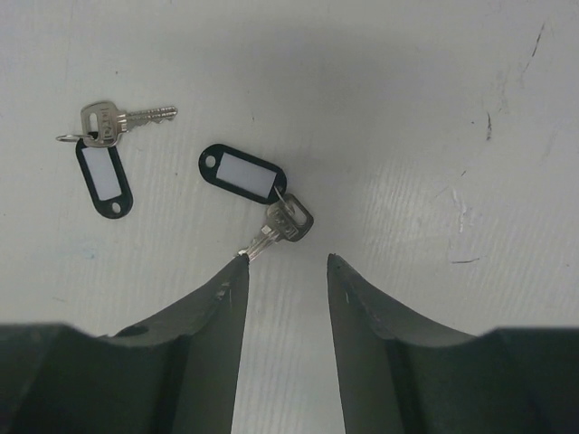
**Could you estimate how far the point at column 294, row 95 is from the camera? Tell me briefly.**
The point at column 294, row 95 sits about 17.8 centimeters away.

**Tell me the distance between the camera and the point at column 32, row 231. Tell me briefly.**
About 20.7 centimeters.

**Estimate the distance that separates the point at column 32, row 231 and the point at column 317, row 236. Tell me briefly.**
My estimate is 16.8 centimeters.

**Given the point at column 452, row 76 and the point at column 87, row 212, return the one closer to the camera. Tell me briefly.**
That would be the point at column 452, row 76.

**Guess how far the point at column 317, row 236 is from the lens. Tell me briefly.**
That's 19.0 centimeters.

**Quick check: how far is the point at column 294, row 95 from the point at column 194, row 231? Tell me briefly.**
Roughly 9.0 centimeters.

